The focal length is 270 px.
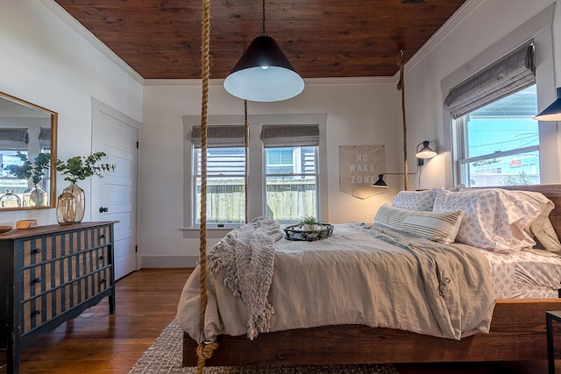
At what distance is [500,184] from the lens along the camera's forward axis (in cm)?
232

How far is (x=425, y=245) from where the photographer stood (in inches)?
62.4

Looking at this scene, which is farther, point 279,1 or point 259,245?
point 279,1

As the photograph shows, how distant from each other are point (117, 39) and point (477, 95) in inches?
147

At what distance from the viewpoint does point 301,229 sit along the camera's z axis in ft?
6.47

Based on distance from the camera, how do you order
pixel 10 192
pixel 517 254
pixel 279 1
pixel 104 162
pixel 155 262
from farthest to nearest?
pixel 155 262 → pixel 104 162 → pixel 279 1 → pixel 10 192 → pixel 517 254

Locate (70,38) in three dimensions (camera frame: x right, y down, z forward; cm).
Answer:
(-213, -150, 274)

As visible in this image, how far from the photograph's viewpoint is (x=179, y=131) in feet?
13.5

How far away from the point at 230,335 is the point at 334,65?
11.4ft

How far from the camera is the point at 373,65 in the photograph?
369 centimetres

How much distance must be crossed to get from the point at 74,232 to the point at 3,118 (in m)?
0.98

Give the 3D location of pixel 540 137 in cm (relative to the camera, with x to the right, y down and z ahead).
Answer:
(181, -35, 189)

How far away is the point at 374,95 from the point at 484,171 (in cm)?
208

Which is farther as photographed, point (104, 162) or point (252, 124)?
point (252, 124)

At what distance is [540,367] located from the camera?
1646 mm

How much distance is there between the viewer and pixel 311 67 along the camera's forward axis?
373 cm

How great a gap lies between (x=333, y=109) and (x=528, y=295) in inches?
126

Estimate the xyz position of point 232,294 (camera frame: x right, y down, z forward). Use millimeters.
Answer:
(-242, 546, 1370)

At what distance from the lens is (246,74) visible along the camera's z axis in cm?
204

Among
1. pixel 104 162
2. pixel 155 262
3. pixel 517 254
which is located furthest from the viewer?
pixel 155 262

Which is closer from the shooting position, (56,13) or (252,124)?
(56,13)

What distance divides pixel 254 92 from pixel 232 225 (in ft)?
7.94

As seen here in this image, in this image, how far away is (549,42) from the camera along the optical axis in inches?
70.5
